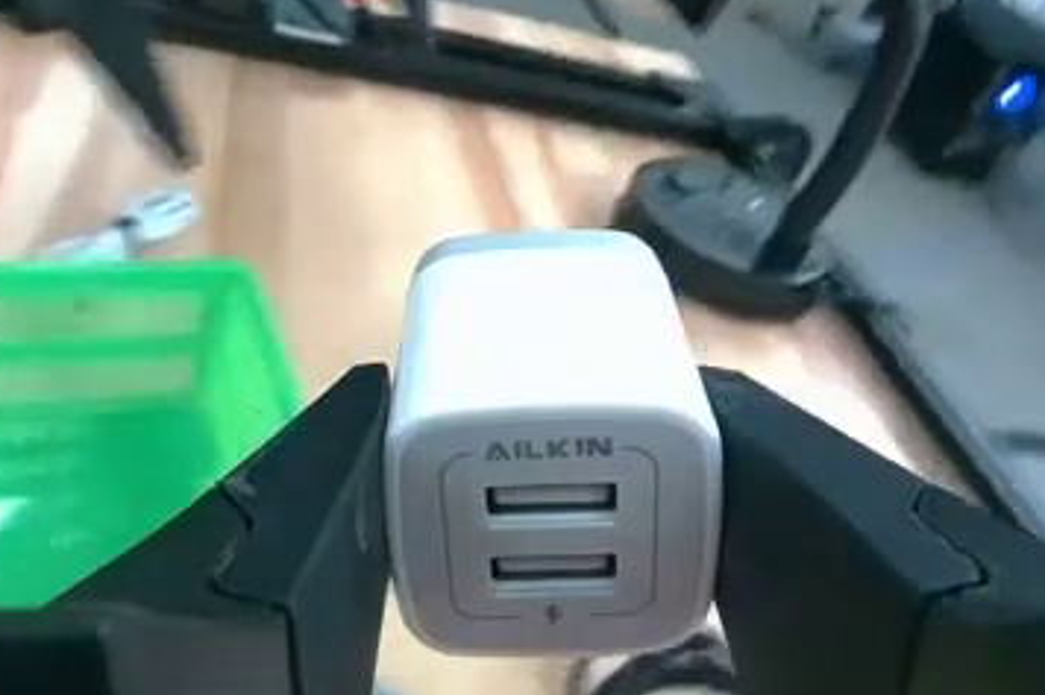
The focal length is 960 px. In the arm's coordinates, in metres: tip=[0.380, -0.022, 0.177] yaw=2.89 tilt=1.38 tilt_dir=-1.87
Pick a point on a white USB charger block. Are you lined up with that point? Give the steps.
White USB charger block: pixel (556, 441)
Spot straight below the gripper: (559, 416)
Gap right in the picture ≈ -0.005 m
Gap up in the picture ≈ -0.019 m
Picture right, in the arm's axes = (cos(yaw), sin(yaw)) = (cos(2.89), sin(2.89)) = (-0.969, 0.249)
Picture up, in the arm's axes = (-sin(yaw), cos(yaw)) = (-0.249, -0.969)
Move = gap right · picture right + gap up · picture up = -0.005 · (-0.969, 0.249) + (-0.019) · (-0.249, -0.969) = (0.010, 0.017) m
New position = tip + move = (0.380, -0.022) + (0.010, 0.017) = (0.390, -0.005) m
Distance to move = √(0.010² + 0.017²) = 0.01972 m
Lined up (within 0.02 m)? 0.01972 < 0.02, so yes
